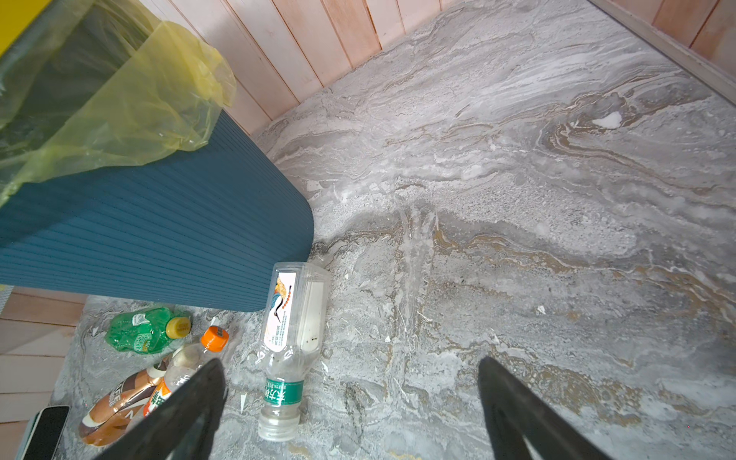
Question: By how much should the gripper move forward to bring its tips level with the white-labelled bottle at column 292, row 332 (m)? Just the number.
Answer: 0.129

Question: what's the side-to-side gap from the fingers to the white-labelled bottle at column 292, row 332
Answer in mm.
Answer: 56 left

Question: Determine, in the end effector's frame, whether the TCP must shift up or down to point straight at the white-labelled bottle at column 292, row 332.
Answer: down

